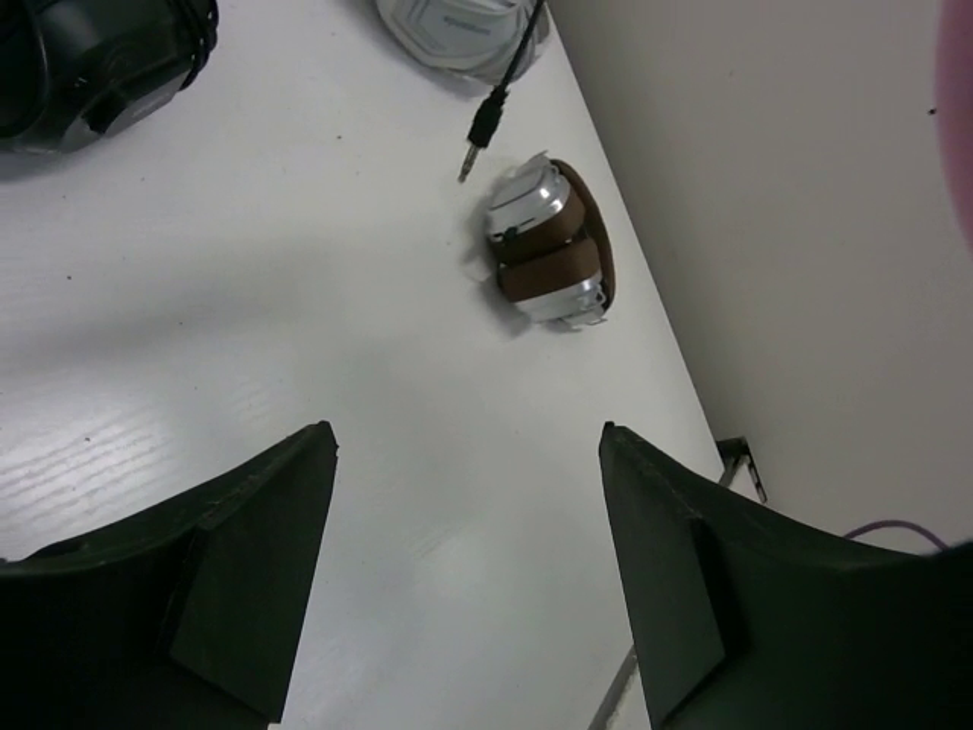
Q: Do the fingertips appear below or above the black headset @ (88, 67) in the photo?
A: In the photo, the fingertips are below the black headset @ (88, 67).
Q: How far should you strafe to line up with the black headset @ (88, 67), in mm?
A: I'd say 127 mm left.
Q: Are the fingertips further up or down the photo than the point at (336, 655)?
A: The fingertips are further up in the photo.
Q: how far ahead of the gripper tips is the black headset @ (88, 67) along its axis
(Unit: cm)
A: 12.2 cm.
